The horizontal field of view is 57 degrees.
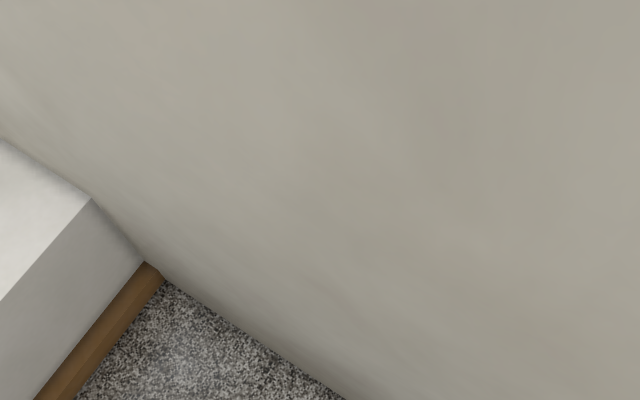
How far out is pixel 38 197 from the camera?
1292mm

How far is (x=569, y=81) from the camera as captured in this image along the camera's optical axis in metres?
0.25

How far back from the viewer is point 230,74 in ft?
1.40

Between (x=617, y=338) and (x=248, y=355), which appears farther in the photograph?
(x=248, y=355)

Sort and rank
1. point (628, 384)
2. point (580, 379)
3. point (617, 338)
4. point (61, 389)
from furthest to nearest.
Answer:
1. point (61, 389)
2. point (580, 379)
3. point (628, 384)
4. point (617, 338)

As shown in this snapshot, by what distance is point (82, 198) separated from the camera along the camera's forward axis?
129.3 cm

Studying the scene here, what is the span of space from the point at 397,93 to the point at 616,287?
0.604 feet

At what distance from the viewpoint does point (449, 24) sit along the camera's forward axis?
264mm

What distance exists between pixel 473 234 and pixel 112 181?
757 mm

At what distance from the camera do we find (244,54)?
0.39 m

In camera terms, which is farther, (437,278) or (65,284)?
(65,284)

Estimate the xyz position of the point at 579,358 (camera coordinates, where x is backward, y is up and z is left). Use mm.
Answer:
(-486, -131, -215)

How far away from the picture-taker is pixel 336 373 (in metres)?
1.35

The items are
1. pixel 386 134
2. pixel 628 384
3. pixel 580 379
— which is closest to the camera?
pixel 386 134

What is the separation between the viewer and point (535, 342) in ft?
1.68

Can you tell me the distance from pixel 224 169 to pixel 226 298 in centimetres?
81.7

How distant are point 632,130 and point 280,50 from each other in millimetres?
203

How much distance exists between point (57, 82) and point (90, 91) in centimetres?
7.7

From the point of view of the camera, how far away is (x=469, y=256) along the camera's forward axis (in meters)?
0.45

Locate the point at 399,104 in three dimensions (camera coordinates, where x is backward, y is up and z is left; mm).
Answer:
(-337, 55, -46)

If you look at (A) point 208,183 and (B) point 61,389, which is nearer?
(A) point 208,183

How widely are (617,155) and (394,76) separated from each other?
0.385 feet

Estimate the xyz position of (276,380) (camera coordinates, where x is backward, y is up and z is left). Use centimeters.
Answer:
(-167.2, -51.5, 12.4)
